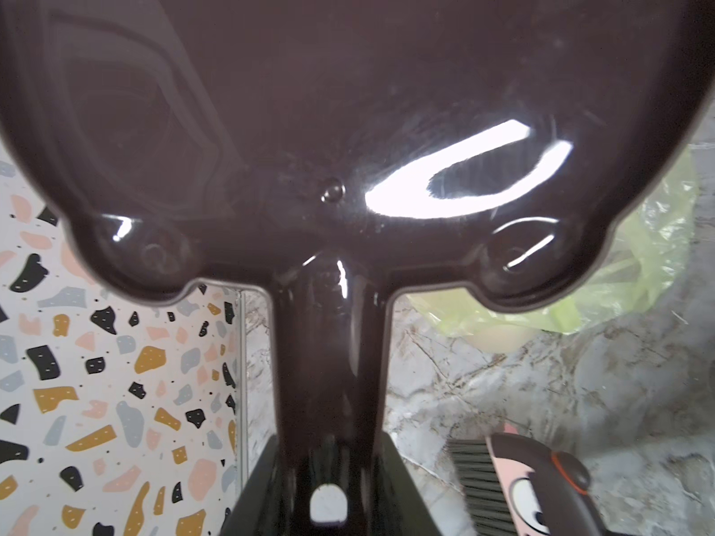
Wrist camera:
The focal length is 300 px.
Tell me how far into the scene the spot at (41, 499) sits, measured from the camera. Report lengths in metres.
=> It's 0.286 m away.
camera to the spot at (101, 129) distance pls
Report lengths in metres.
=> I'd estimate 0.068 m.
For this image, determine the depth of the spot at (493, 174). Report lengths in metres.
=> 0.080 m from the camera.
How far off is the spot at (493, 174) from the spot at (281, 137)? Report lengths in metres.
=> ~0.053 m
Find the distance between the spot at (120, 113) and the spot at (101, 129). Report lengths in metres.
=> The distance is about 0.006 m.
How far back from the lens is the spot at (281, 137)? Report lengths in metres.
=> Estimated at 0.074 m.
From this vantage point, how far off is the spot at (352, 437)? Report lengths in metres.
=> I'd estimate 0.075 m.
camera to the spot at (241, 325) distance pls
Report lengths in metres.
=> Estimated at 0.646 m.
